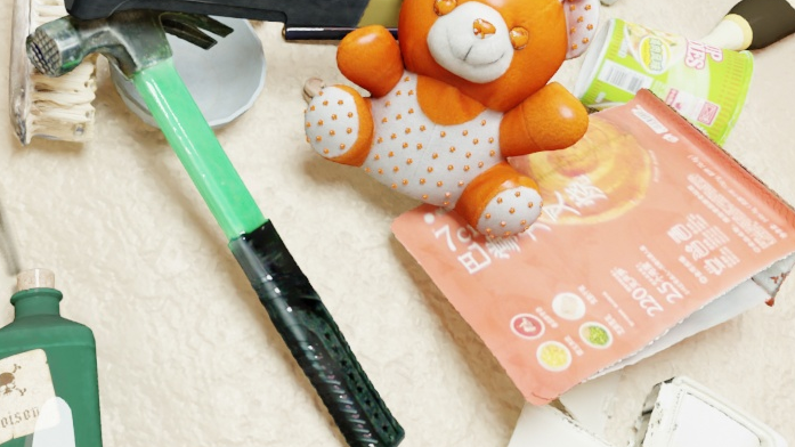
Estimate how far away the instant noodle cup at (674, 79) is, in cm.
80.3
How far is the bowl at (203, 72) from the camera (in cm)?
70.9
